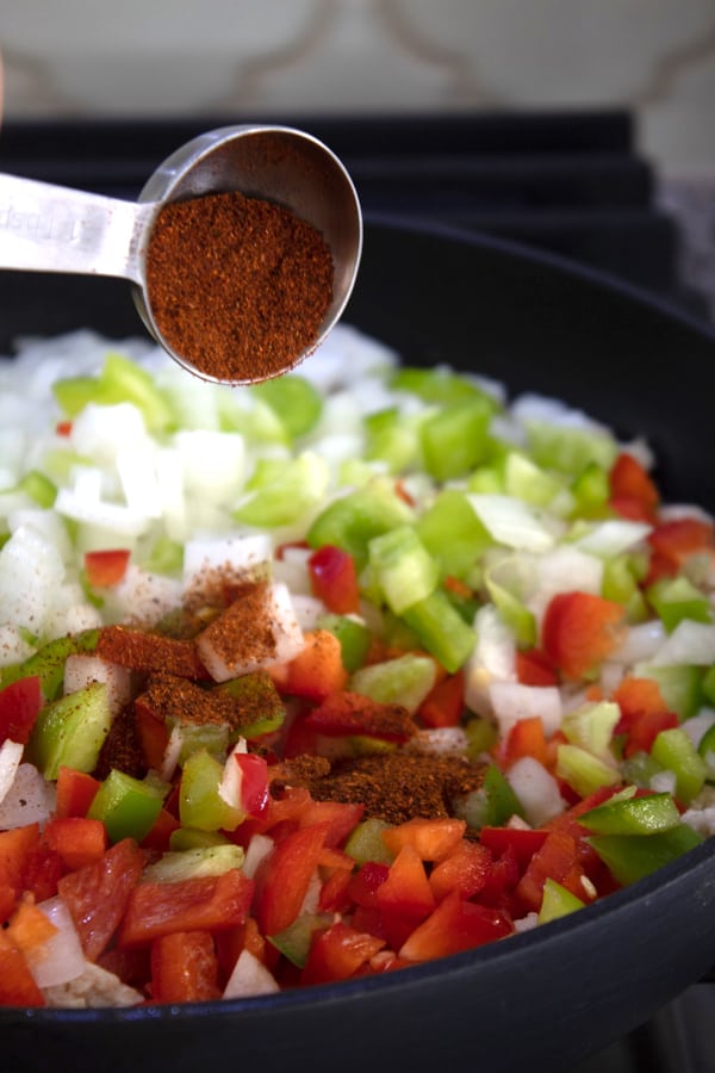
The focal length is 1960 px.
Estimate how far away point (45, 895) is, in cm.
28.9
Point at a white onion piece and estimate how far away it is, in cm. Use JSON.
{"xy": [57, 948], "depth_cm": 27.8}
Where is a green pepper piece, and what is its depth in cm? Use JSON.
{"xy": [642, 851], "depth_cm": 29.9}
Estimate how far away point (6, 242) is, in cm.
30.5
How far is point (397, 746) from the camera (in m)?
0.332
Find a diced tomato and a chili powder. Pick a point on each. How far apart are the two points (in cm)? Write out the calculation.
Diced tomato: pixel (185, 906), depth ~ 28.5 cm
Chili powder: pixel (237, 284), depth ~ 34.3 cm
Gap across the image ~ 9.8 cm
Depth gap = 34.3 - 28.5 = 5.8 cm
Straight-line distance = sqrt(gap across the image**2 + depth gap**2) = sqrt(9.8**2 + 5.8**2) = 11.4 cm
